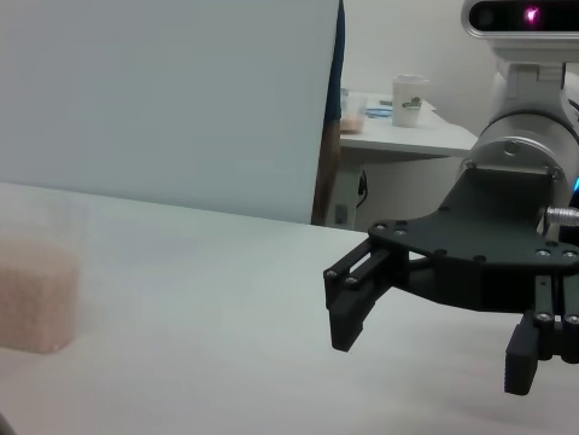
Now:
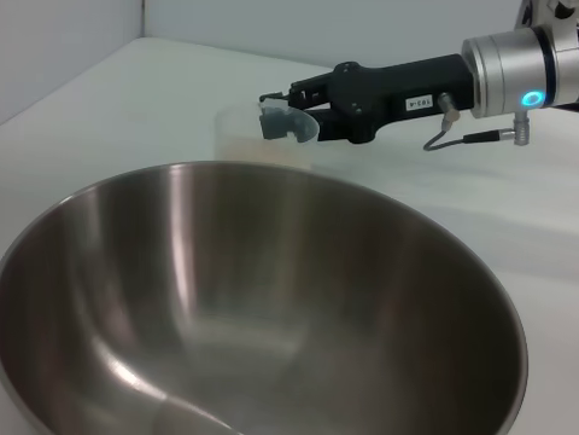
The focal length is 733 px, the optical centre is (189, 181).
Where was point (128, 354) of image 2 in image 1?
out of view
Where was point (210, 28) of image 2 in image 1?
[17, 165]
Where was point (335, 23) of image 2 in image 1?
[146, 154]
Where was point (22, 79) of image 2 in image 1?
out of view
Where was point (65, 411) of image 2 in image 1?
out of view
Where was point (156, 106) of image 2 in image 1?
out of view
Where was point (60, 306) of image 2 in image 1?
out of view
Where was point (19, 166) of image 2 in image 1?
out of view
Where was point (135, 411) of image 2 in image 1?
out of view
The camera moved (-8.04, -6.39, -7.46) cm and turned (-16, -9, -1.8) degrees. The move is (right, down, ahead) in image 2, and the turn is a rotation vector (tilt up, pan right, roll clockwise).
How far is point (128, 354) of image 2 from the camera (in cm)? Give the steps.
Same point in image 1: out of view, so can't triangulate
Depth ≈ 37.9 cm
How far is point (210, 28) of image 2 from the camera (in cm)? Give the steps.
Same point in image 1: (17, 165)
Lens distortion: small
Without the rotation = (17, 165) rotated by (16, 9, 1.8) degrees = (134, -48)
Disparity in x = 134 - 210 = -76 px
Pixels from centre = 134 - 189 = -55 px
Depth = (focal length × move right - pixels from centre × move ahead) / disparity = (733 × (-8.04) - (-55) × (-7.46)) / (-76) = (-5893.32 - 410.3) / (-76) = -6303.62 / (-76) = 82.9 cm
